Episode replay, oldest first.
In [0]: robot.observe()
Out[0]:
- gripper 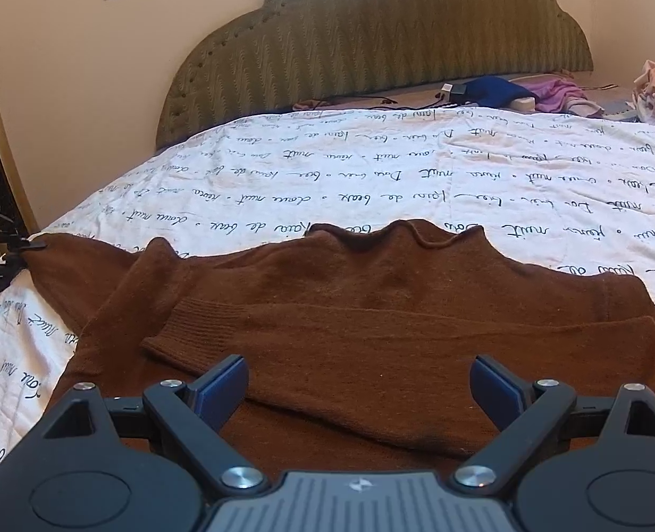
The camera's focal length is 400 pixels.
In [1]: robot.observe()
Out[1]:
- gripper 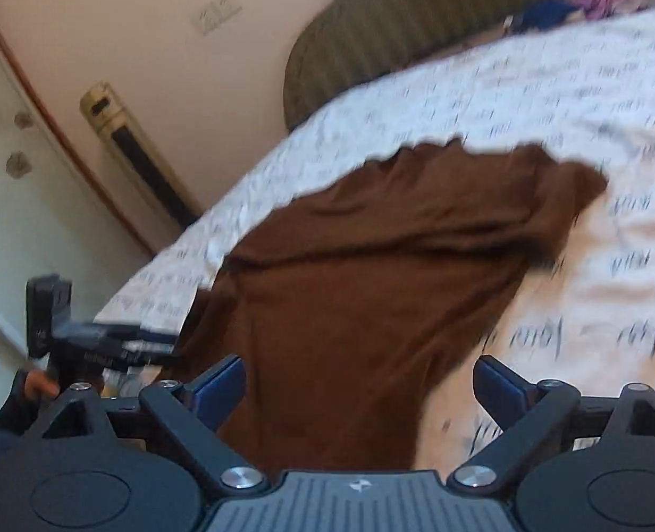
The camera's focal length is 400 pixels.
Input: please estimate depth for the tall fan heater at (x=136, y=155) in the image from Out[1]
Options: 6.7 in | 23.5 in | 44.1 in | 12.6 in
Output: 44.1 in
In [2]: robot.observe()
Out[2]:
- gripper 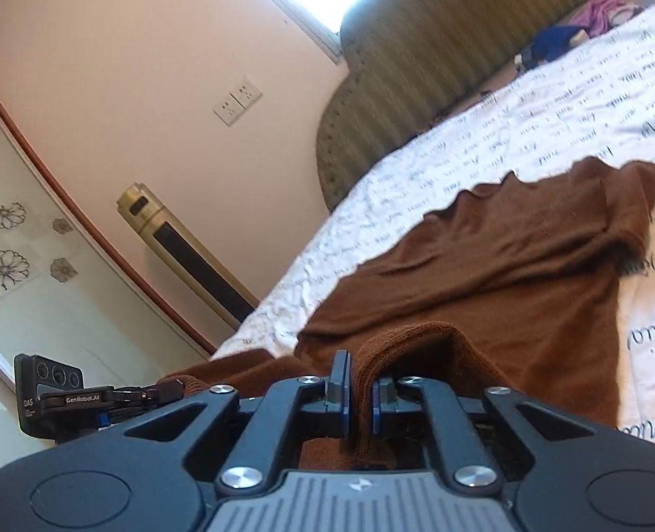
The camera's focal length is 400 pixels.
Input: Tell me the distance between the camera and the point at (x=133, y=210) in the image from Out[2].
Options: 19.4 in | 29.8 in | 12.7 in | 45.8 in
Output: 45.8 in
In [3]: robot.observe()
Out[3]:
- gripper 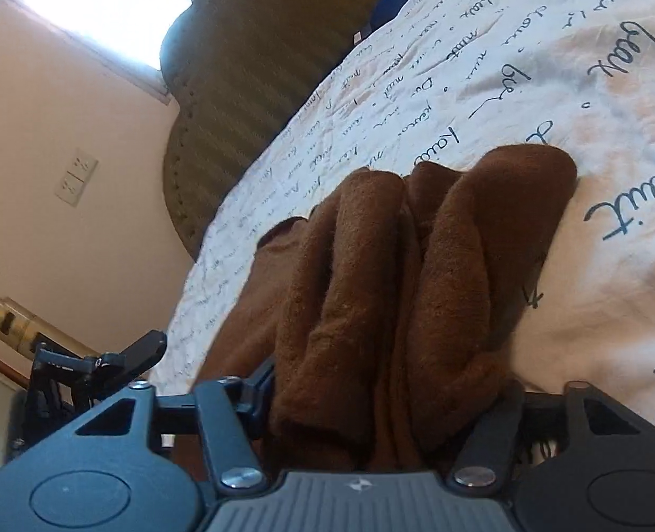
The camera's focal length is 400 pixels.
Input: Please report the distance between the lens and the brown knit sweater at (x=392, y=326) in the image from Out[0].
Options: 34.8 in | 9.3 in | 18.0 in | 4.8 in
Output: 9.3 in
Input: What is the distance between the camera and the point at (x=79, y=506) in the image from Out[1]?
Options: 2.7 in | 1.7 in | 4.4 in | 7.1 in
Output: 1.7 in
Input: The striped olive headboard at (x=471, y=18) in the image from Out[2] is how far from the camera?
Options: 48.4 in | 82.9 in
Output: 48.4 in
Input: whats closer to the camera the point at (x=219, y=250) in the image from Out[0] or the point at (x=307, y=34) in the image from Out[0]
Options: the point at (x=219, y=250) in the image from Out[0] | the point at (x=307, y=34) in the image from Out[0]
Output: the point at (x=219, y=250) in the image from Out[0]
